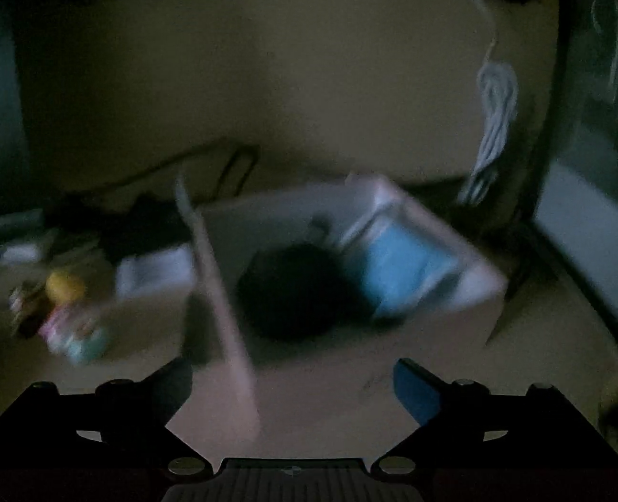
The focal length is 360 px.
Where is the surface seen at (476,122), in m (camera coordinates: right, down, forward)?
(0.207, -0.161, 0.388)

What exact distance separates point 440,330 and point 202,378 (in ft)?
0.55

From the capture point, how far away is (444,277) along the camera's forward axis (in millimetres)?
253

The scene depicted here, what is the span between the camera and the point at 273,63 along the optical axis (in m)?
0.34

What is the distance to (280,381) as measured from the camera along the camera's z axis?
182 millimetres

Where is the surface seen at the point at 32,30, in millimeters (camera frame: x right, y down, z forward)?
(-310, -264, 256)

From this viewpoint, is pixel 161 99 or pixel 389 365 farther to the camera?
pixel 161 99

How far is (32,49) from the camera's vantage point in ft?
0.89

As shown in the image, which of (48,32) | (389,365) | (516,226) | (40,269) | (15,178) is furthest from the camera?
(516,226)

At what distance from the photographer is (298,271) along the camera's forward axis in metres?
0.25

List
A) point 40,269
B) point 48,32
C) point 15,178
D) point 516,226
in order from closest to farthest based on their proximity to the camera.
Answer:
1. point 15,178
2. point 48,32
3. point 40,269
4. point 516,226

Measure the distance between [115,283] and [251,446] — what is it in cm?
22.4

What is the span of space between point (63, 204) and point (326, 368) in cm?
40.1

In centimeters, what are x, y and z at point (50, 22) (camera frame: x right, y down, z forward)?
(-28.2, -26.7, 25.9)

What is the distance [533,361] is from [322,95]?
331mm

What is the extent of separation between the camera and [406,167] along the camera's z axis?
1.372 ft

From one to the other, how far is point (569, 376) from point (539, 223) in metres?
0.20

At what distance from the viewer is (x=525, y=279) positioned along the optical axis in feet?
1.09

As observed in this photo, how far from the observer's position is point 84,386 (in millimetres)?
222

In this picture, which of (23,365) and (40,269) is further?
(40,269)

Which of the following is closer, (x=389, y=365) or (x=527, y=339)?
(x=389, y=365)

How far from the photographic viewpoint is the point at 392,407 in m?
0.22

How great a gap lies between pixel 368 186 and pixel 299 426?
24.3cm
